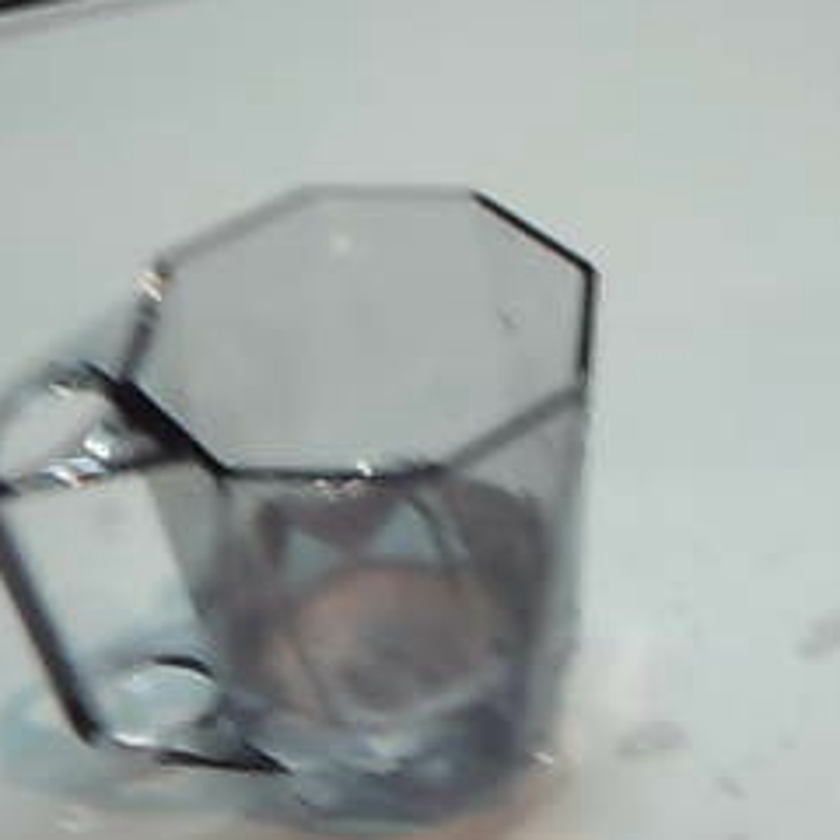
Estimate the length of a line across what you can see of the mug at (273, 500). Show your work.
True size ≈ 10.7 cm
Opposite edges: (257, 767), (292, 194)
Apparent size = √((292 - 257)² + (767 - 194)²) = 574 px
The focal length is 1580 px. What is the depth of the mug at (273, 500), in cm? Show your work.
Distance = focal length · true size / apparent size = 1580 · 10.7 / 574 = 29.5 cm
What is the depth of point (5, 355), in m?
0.423
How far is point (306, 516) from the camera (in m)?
0.236
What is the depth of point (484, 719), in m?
0.282
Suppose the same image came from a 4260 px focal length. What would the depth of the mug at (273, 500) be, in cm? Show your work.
Distance = focal length · true size / apparent size = 4260 · 10.7 / 574 = 79.4 cm
